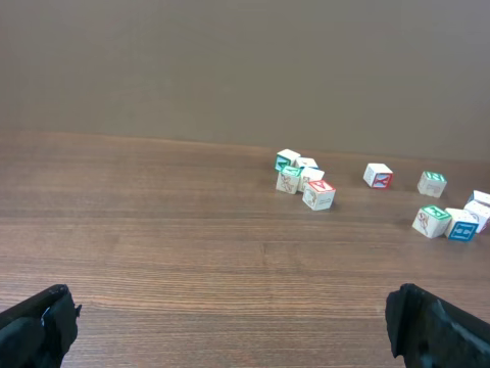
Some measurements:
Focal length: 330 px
How far off is the plain pale block at pixel (432, 221) from the hand's fingertips? Measure in centimetres. Leave out the unit.
=> 40.8
